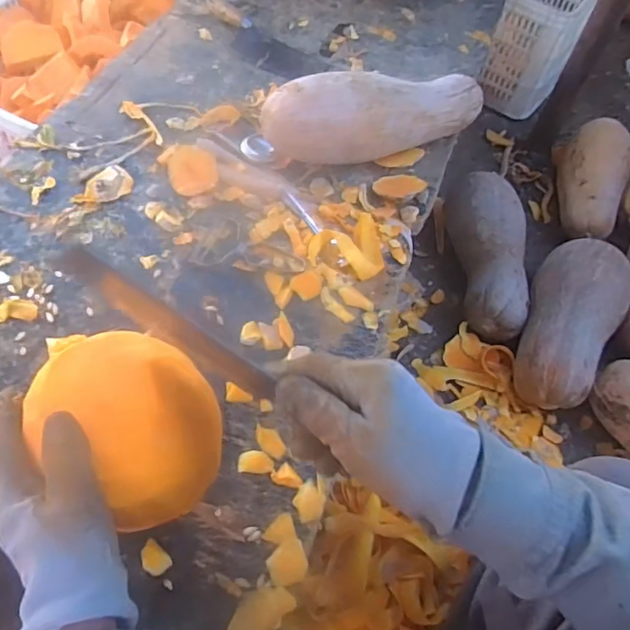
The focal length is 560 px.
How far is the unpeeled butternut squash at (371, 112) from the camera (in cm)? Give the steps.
Edges: (259, 114), (479, 114)
Physical size ≈ 33.0 cm
Size in pixels = 479 − 259 = 220 px
Depth = focal length × physical size ÷ size in pixels = 560 × 33.0 ÷ 220 = 84.0 cm
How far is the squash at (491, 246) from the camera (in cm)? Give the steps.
Edges: (474, 171), (510, 340)
Physical size ≈ 34.6 cm
Size in pixels = √((510 − 474)² + (340 − 171)²) = 173 px
Depth = focal length × physical size ÷ size in pixels = 560 × 34.6 ÷ 173 = 112.0 cm
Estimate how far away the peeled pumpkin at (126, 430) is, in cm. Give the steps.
Edges: (122, 331), (122, 532)
Physical size ≈ 15.0 cm
Size in pixels = 532 − 331 = 201 px
Depth = focal length × physical size ÷ size in pixels = 560 × 15.0 ÷ 201 = 41.8 cm
